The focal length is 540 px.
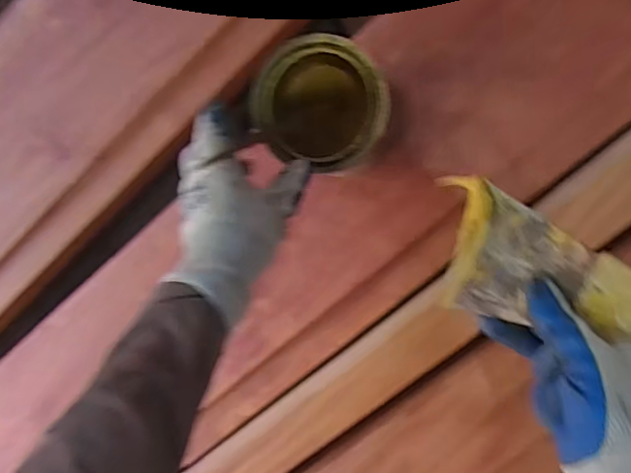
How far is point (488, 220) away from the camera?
1.063 ft

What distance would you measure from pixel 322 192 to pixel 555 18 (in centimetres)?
27.9

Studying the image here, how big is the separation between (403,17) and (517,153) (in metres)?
0.175

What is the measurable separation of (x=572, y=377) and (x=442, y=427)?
0.785 ft

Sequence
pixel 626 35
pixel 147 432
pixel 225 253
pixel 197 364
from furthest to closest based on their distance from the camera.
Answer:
pixel 626 35
pixel 225 253
pixel 197 364
pixel 147 432

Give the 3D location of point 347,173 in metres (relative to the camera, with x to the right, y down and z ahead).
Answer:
(0.033, -0.064, 0.548)

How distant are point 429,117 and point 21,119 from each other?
1.529 ft

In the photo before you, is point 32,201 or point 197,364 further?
point 32,201

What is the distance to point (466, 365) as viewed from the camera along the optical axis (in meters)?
0.497

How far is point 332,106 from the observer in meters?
0.497

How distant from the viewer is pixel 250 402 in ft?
2.027

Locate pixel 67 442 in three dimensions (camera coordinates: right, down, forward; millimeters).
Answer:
(-120, 100, 267)

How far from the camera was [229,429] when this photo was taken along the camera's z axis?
629mm

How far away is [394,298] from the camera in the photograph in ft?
1.894

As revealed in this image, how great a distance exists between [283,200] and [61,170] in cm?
37.0

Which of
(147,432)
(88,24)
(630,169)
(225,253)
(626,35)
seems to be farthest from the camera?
(88,24)

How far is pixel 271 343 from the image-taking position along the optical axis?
1.922ft

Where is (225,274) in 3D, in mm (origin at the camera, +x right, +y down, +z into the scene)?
(-56, 24, 339)

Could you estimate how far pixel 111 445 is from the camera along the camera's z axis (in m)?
0.266

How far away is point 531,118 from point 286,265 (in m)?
0.288

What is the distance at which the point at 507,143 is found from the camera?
528 mm

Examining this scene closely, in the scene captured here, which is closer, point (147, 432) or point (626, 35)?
point (147, 432)

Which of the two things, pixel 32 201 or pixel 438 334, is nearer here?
pixel 438 334
